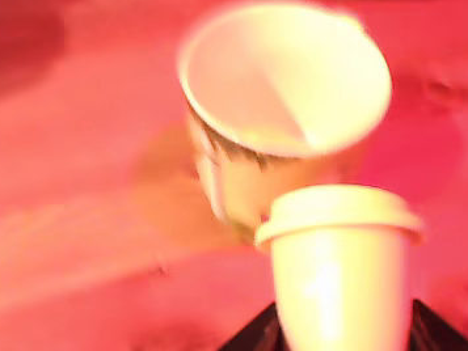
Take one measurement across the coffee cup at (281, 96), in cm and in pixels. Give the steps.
Real size ≈ 8.5 cm
Edge pixels: (193, 144), (377, 45)
Size in the image = √((377 - 193)² + (144 - 45)²) = 209 px
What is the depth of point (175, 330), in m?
0.247
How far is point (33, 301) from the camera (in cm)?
24.6
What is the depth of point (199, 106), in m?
0.215
